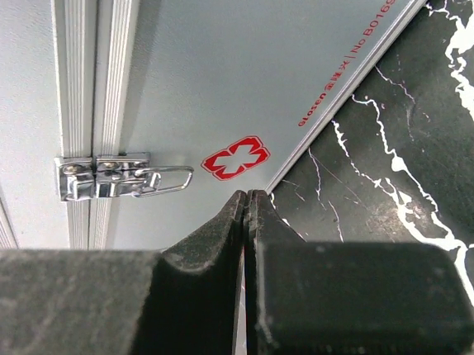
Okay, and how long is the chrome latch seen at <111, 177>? 5.6 centimeters.
